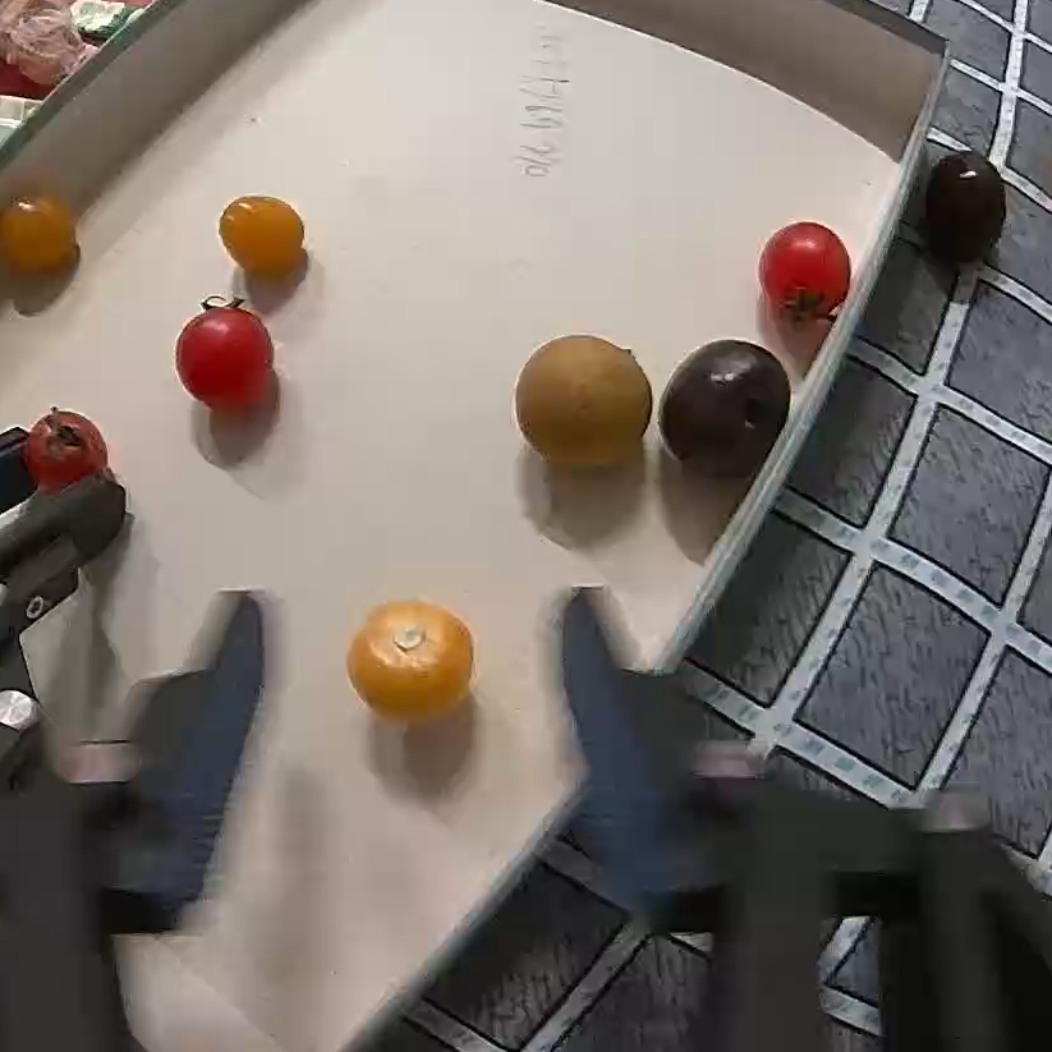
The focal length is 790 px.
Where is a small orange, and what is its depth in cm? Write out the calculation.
Pixel: (410, 652)
Opposite edges: (348, 662), (472, 662)
Apparent size = 472 − 348 = 124 px
Real size ≈ 2.0 cm
Depth = focal length × real size / apparent size = 790 × 2.0 / 124 = 12.7 cm
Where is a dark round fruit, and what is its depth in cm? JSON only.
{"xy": [730, 393], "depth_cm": 13.8}
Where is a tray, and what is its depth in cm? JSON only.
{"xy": [531, 116], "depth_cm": 20.1}
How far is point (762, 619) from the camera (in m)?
0.142
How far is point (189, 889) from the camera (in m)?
0.068
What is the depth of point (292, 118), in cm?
21.8
